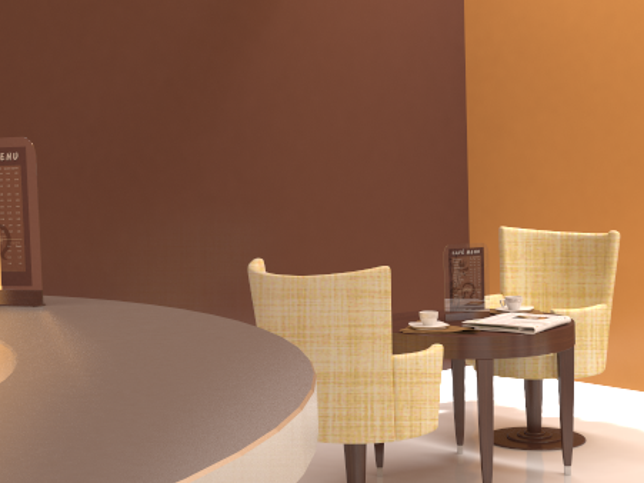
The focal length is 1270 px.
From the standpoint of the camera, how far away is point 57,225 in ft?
18.7

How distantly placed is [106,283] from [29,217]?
9.61 feet

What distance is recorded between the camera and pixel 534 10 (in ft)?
24.0

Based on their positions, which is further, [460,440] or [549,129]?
[549,129]

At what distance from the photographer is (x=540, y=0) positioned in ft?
23.9

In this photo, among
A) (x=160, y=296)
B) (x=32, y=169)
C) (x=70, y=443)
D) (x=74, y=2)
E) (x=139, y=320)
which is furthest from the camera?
(x=160, y=296)

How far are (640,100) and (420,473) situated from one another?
2420 mm

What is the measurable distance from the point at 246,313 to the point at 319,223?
0.70 m

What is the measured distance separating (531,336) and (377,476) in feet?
3.23

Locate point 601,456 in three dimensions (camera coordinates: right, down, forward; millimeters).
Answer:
(1267, 982, 5980)

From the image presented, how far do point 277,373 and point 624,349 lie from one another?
527 cm

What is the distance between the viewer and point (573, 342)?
5467 millimetres

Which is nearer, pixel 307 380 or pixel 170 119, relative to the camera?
pixel 307 380

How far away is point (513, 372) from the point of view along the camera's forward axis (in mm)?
6062

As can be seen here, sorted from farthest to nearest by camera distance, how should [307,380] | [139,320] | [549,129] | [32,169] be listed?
[549,129] → [32,169] → [139,320] → [307,380]

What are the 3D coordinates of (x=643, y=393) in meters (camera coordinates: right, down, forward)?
(1.72, 0.82, 7.09)

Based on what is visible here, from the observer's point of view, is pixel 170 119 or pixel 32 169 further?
pixel 170 119

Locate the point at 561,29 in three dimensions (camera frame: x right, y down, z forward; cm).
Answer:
(131, -117, 718)

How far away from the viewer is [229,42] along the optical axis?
6.50 m

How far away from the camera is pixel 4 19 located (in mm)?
5415

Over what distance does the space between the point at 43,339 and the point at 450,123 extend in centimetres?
542

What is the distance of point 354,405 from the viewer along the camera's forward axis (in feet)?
15.6

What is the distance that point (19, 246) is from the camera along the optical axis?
305 cm
